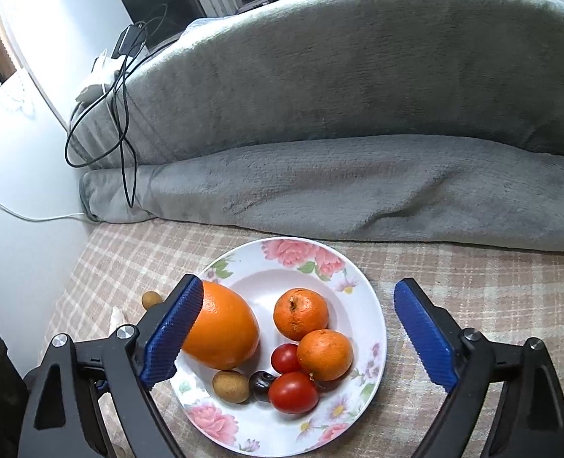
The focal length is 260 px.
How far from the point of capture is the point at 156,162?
0.356 m

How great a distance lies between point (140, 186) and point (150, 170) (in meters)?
0.034

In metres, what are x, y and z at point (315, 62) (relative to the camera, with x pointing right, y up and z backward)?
(0.024, 0.123, -0.163)

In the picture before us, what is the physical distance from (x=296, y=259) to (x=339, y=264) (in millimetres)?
40

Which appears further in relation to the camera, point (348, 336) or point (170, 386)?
point (170, 386)

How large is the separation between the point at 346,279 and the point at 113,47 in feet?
2.305

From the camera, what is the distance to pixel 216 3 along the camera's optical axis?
67.2 cm

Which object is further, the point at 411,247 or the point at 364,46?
the point at 411,247

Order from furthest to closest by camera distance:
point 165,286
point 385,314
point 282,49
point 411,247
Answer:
point 165,286, point 411,247, point 385,314, point 282,49

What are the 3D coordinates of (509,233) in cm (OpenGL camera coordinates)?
(17.9, -0.8, -14.7)

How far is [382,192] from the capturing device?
19.9 cm

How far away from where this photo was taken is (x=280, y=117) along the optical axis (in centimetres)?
22.0

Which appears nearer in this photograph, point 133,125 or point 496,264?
point 496,264

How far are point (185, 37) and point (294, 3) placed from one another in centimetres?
13.8

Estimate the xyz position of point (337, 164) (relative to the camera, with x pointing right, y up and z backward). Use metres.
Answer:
(0.046, 0.053, -0.208)

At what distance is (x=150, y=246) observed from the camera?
13.51 inches

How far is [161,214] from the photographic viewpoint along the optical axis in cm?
35.5

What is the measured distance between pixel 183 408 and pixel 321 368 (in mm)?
118

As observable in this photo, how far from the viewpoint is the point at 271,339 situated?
203 mm

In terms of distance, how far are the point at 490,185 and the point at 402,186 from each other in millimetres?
73

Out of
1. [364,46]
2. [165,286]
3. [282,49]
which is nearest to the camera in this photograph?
[364,46]

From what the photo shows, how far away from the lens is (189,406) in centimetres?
16.2

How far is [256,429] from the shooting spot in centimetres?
14.4
